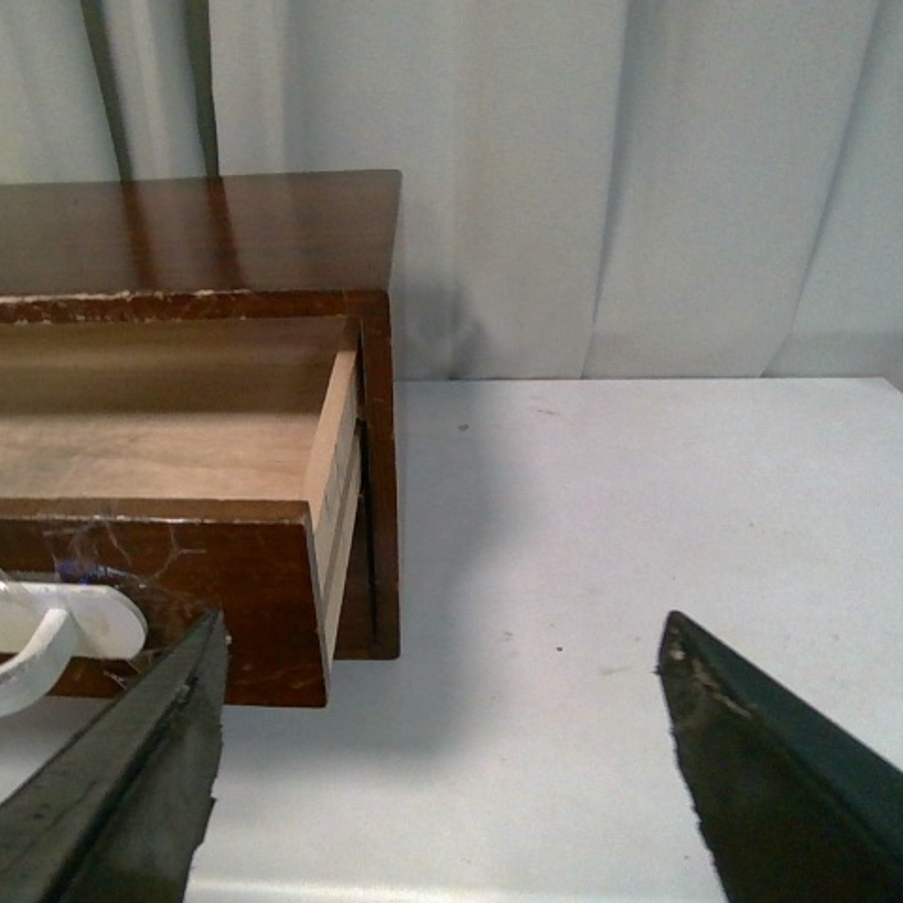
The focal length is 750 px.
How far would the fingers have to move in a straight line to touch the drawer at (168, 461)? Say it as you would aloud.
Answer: twenty-eight centimetres
